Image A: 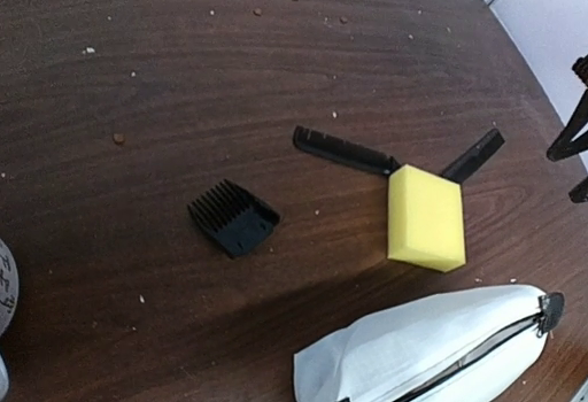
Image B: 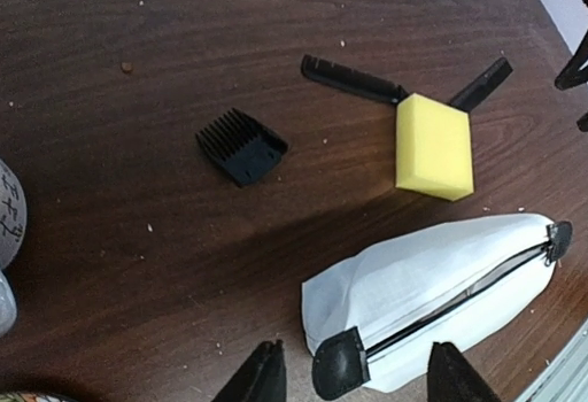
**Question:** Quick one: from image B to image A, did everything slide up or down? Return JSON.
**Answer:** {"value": "down"}

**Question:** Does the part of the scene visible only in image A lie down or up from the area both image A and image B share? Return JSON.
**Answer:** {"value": "up"}

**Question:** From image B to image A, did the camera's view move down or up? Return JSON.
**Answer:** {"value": "up"}

